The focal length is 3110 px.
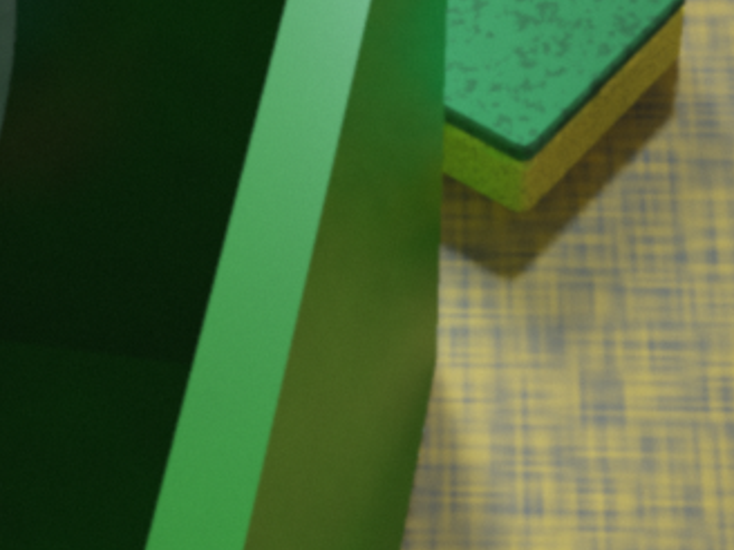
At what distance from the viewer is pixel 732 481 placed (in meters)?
0.726

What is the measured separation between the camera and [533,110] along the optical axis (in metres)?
0.768

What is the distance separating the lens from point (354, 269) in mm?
543

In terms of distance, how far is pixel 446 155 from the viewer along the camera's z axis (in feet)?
2.561

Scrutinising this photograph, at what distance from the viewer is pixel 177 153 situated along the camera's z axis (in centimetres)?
68.7

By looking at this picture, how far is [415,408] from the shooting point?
0.704 m

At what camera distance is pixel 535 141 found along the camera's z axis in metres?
0.761
